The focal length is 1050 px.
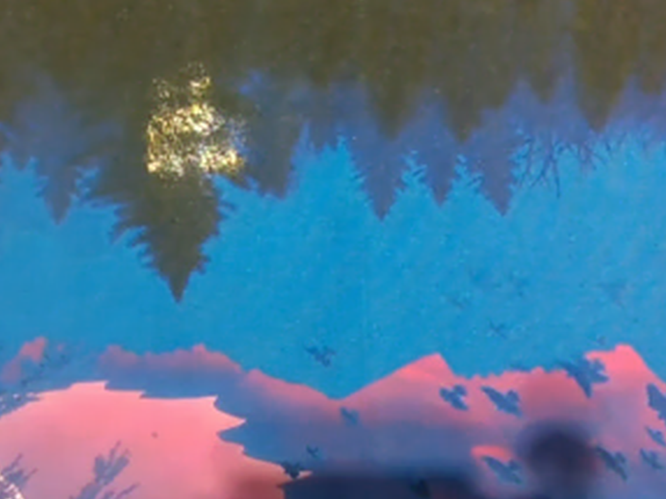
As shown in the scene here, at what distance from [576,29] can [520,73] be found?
28 millimetres

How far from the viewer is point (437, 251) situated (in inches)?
17.01

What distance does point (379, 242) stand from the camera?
0.430 metres

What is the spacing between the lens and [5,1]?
0.416 meters

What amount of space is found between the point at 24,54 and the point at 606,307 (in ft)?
0.841

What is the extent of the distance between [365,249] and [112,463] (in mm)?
135

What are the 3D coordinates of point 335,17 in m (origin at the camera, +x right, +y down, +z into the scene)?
(0.001, -0.093, 0.430)

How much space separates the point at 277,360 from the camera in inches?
16.70

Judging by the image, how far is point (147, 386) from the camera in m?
0.418

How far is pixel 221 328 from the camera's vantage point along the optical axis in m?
0.422

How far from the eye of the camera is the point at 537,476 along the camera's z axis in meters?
0.434

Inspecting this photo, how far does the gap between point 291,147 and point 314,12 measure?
0.055m

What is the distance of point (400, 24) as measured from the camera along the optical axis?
0.433 meters

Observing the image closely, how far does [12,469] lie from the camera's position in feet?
1.352

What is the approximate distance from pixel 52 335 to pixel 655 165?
25.3 centimetres

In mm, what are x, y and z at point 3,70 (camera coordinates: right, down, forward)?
(-133, -72, 416)

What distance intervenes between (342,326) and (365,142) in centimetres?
7.5

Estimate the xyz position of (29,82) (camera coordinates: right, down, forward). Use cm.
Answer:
(-12.2, -6.8, 41.7)
